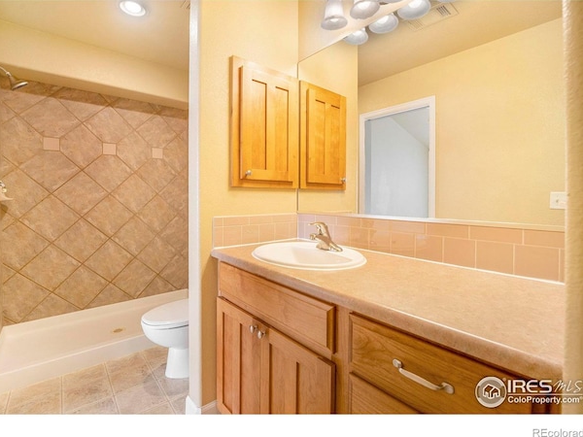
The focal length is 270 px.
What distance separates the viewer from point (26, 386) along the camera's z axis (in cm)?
156

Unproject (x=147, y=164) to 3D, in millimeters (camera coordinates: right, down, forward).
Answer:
(-1396, -520, 2558)

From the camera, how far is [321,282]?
820 millimetres

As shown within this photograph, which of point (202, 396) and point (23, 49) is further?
point (23, 49)

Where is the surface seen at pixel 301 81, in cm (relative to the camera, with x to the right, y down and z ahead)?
(6, -83, 163)

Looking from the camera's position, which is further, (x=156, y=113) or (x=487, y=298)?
(x=156, y=113)

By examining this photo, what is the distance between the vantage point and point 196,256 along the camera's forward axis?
1.29 m

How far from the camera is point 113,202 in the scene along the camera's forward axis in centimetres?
238

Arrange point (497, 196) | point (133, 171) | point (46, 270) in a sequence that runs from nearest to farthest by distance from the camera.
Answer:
point (497, 196) < point (46, 270) < point (133, 171)

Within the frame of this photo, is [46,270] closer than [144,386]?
No

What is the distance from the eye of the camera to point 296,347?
873 mm

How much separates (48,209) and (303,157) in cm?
208

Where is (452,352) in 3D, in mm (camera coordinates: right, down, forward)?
(320, 267, 548)

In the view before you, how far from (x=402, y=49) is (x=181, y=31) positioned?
5.16 feet

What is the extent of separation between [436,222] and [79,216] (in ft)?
8.64

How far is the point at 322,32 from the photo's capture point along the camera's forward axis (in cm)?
151

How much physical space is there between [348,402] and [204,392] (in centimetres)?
90

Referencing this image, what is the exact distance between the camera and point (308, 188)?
5.41 feet

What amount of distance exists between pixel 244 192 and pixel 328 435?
3.74ft

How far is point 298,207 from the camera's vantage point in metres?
1.66

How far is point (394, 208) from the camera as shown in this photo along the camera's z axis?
4.08ft

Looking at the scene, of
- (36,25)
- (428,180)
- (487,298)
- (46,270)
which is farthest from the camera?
(46,270)

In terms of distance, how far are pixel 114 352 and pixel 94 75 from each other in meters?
2.09
